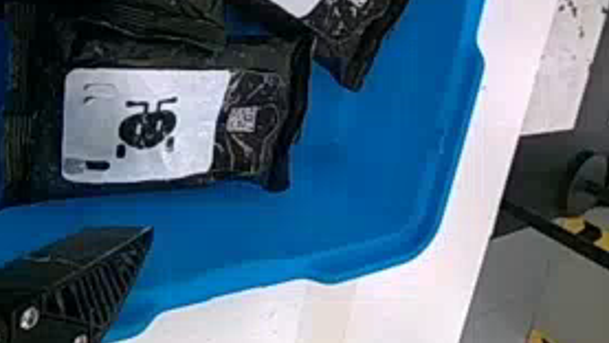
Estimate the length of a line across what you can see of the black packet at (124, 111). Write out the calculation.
Real span ~ 12.5 cm
Edge pixels: (5, 106), (302, 119)
Span in the image = sqrt((302 - 5)**2 + (119 - 106)**2) = 297 px
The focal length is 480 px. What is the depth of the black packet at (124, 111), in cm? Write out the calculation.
Depth = focal length * real span / span in the image = 480 * 12.5 / 297 = 20.2 cm
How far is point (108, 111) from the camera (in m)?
0.187
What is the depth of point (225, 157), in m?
0.233
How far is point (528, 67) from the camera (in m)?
0.402
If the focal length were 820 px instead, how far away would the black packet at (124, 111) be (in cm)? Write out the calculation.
Depth = focal length * real span / span in the image = 820 * 12.5 / 297 = 34.5 cm
